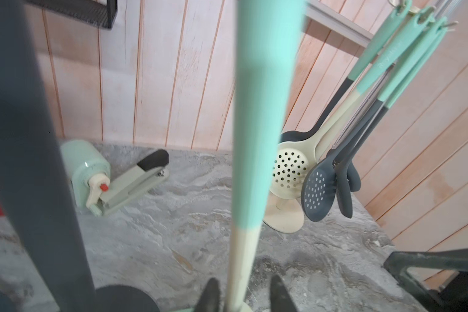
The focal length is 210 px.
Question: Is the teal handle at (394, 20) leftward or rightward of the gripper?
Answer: right

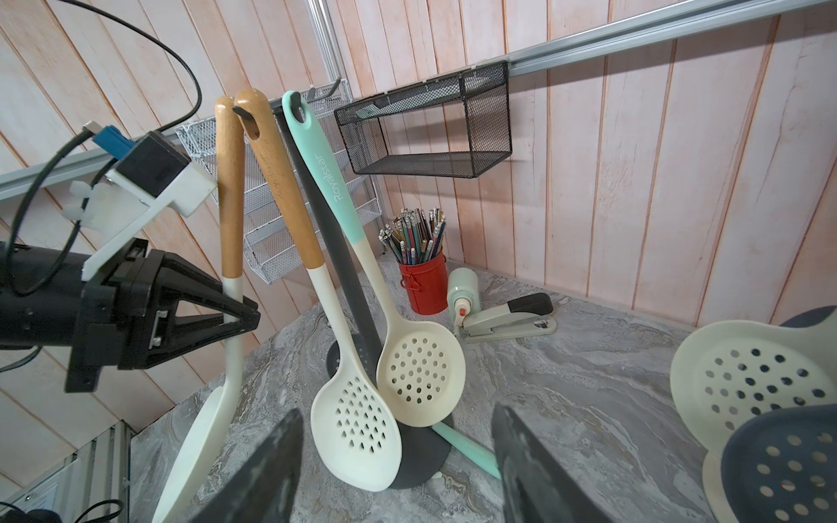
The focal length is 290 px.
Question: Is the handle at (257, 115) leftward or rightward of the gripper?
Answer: left

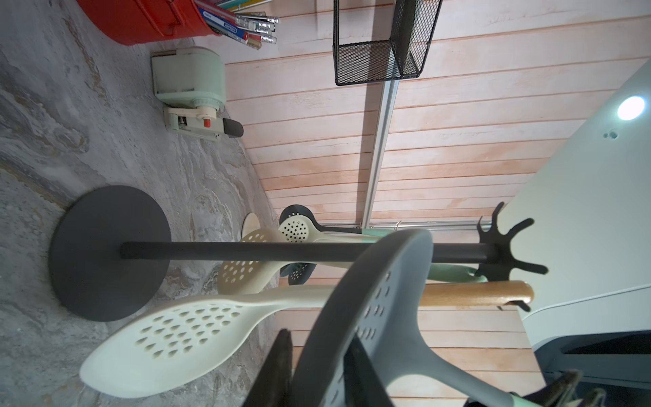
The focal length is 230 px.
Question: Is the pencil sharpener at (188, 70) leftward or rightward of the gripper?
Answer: left

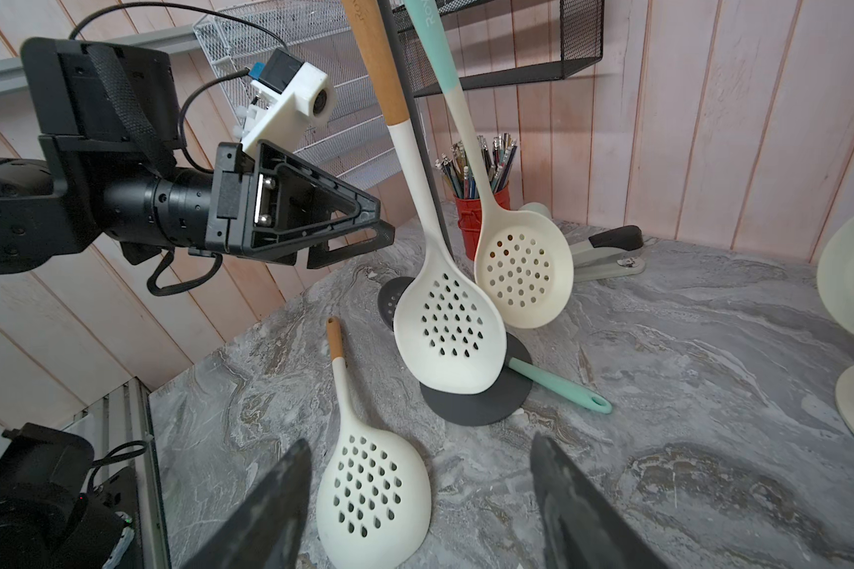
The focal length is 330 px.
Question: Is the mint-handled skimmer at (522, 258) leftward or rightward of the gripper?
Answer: right

